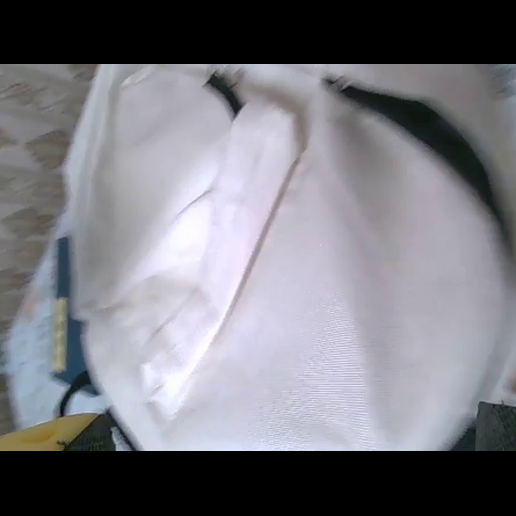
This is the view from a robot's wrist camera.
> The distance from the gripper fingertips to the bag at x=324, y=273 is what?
0.138 meters.
